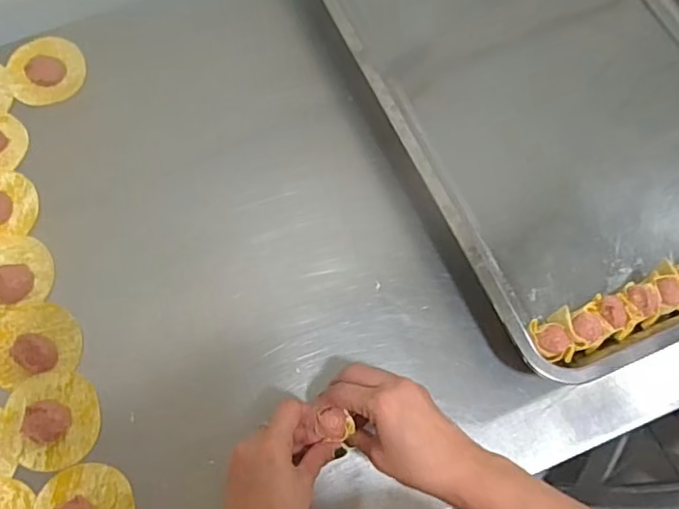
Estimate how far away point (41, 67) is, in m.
0.585
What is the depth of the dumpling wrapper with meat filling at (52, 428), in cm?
47.3
